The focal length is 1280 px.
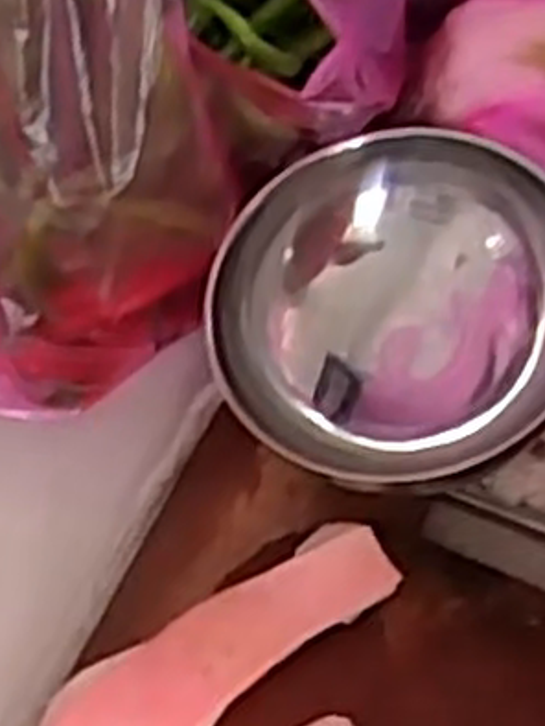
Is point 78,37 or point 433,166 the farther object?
point 433,166

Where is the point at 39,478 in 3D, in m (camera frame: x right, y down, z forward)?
(-0.109, 0.053, 0.610)

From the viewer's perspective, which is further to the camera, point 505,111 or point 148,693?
point 505,111

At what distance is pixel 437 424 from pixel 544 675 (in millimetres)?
113

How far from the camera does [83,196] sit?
0.527 meters

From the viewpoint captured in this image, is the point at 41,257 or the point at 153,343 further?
the point at 153,343

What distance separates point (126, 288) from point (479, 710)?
0.783 feet

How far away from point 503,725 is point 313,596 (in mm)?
93

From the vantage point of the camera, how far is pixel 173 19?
0.490 metres

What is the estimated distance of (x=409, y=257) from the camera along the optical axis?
0.586 metres

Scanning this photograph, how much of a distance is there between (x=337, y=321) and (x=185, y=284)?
0.072 m

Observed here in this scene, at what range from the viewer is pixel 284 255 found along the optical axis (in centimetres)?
56.3

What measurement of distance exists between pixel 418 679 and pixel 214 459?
13.7 centimetres

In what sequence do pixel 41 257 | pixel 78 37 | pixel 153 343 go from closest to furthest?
1. pixel 78 37
2. pixel 41 257
3. pixel 153 343

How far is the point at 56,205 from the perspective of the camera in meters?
0.522

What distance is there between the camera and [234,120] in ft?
1.879

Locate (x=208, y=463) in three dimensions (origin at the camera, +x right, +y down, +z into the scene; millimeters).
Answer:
(-29, 46, 596)

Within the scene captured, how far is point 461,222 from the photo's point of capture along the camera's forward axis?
568 mm

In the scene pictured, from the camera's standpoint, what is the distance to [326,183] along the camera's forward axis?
572 mm

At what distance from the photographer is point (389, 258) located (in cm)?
58.7

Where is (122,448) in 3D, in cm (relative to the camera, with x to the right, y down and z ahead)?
(-7.2, 4.1, 62.5)

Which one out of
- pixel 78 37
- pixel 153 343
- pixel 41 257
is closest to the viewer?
pixel 78 37
